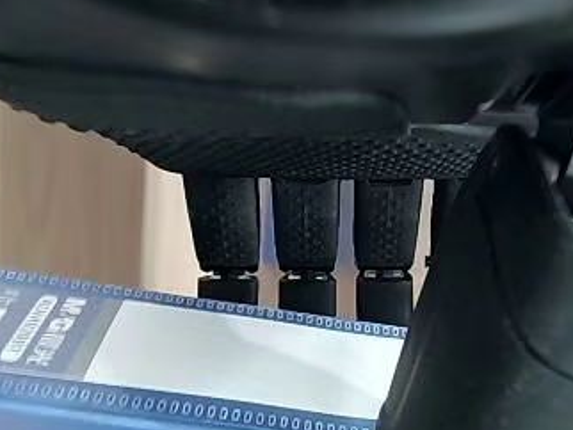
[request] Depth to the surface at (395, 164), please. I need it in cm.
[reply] In camera coordinates, the surface at (395, 164) has a depth of 12 cm.
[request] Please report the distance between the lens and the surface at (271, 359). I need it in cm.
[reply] The camera depth at the surface at (271, 359) is 12 cm.
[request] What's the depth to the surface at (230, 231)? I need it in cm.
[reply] The camera sees the surface at (230, 231) at a depth of 15 cm.
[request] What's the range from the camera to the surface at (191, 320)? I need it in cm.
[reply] The estimated depth of the surface at (191, 320) from the camera is 13 cm.
